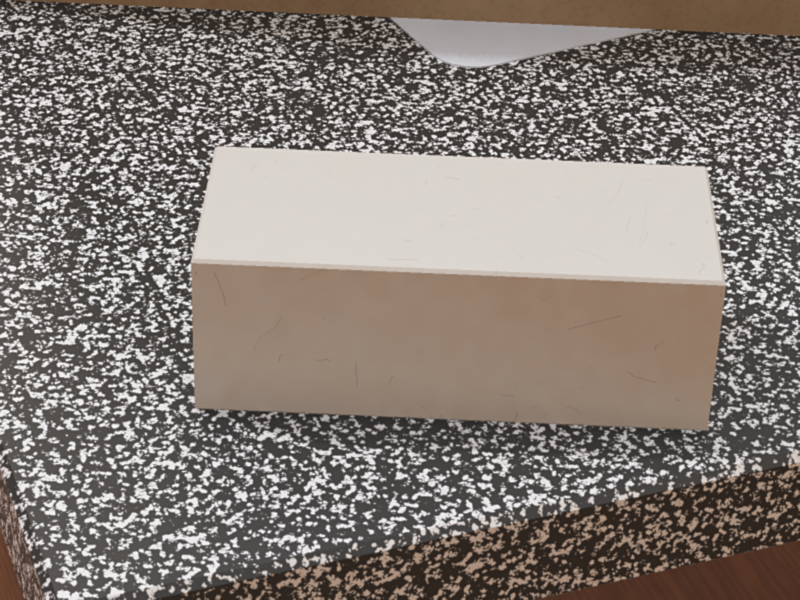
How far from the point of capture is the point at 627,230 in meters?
0.545

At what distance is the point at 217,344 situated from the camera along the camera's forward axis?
542 mm

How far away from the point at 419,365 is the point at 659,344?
0.058 meters

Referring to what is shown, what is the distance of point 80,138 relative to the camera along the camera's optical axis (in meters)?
0.666

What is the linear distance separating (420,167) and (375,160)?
0.039 ft

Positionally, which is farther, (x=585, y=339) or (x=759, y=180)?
(x=759, y=180)

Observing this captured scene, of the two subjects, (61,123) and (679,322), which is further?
(61,123)

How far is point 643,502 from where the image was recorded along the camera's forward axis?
53.4cm

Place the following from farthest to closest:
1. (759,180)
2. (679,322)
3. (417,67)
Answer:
(417,67) > (759,180) > (679,322)

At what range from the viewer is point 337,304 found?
53.4cm

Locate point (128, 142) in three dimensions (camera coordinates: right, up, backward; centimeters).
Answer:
(-8.1, 4.7, -66.5)

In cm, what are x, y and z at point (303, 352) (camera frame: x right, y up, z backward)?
(-2.3, -1.3, -54.2)

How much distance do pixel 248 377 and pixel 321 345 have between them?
0.021 meters

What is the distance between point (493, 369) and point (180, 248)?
0.378 ft

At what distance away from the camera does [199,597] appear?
0.501m

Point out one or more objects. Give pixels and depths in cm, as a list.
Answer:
- box (457, 288): 53.0 cm

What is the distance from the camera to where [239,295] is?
1.751 feet

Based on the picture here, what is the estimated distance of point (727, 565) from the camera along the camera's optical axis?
1734mm
